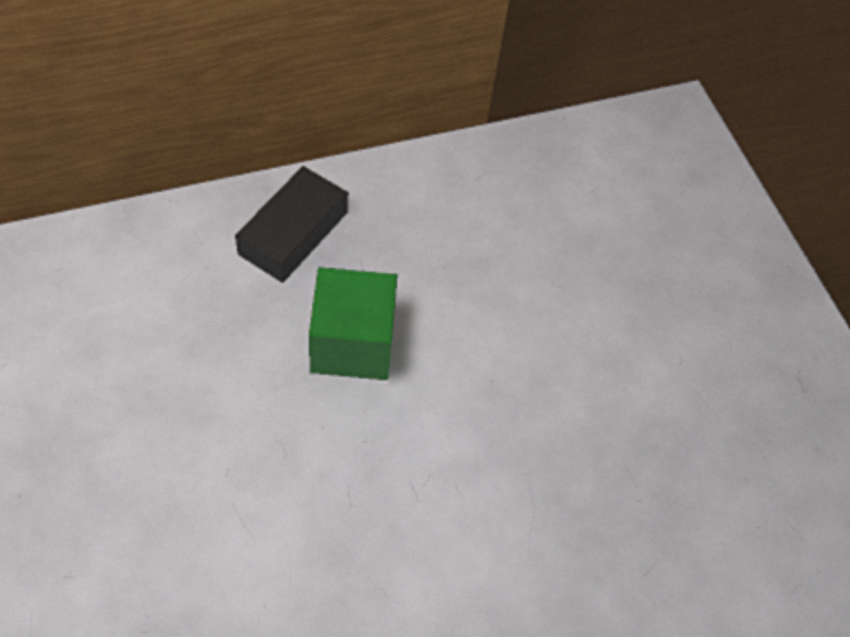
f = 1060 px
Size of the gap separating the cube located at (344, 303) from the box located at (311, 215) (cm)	3
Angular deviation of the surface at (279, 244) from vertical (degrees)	90
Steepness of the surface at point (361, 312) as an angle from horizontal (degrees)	0
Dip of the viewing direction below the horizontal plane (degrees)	59
